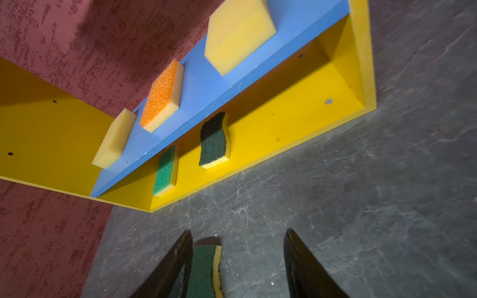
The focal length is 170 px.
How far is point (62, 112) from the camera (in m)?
0.361
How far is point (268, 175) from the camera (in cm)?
27.0
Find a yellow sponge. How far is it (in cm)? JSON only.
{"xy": [241, 23], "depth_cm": 15.6}
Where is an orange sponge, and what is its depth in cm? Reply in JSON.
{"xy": [163, 102], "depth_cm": 23.2}
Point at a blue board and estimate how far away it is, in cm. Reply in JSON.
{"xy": [302, 19], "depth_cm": 14.6}
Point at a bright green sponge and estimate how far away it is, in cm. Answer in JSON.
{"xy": [166, 174], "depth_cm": 41.1}
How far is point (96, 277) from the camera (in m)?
0.480
